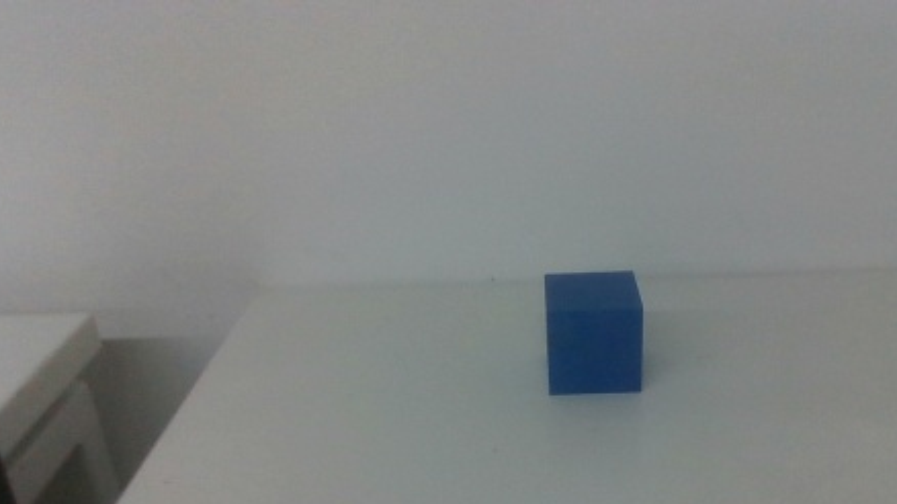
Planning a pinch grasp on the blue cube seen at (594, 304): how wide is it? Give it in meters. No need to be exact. 0.05 m
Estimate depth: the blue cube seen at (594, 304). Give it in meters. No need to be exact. 0.49 m
